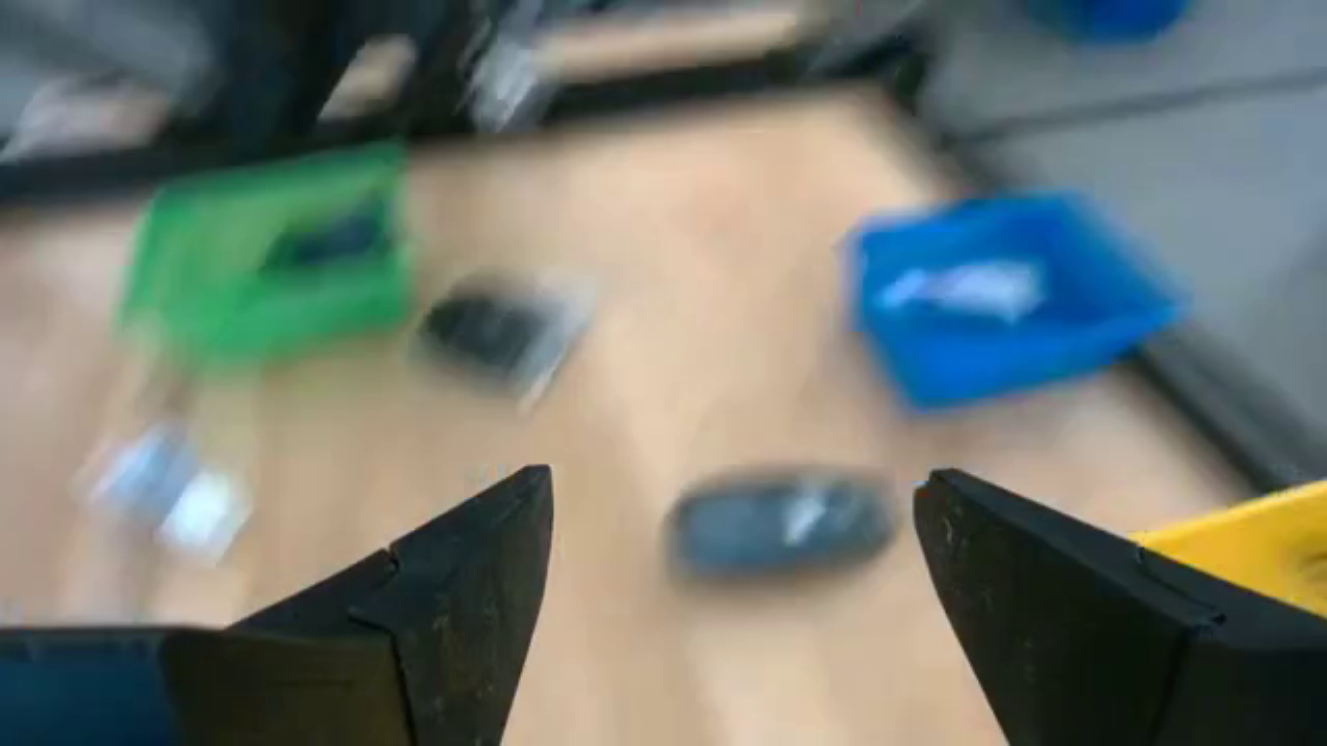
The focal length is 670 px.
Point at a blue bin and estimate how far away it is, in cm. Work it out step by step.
Position in the image: (961, 359)
Endpoints: (860, 325), (1133, 265)
Span in the image = sqrt((1133 - 860)^2 + (325 - 265)^2) = 280 px
Real span: about 15.7 cm
Distance = focal length * real span / span in the image = 670 * 15.7 / 280 = 37.6 cm
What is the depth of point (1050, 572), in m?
0.074
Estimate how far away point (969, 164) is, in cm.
52.2
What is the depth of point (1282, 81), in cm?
237.1
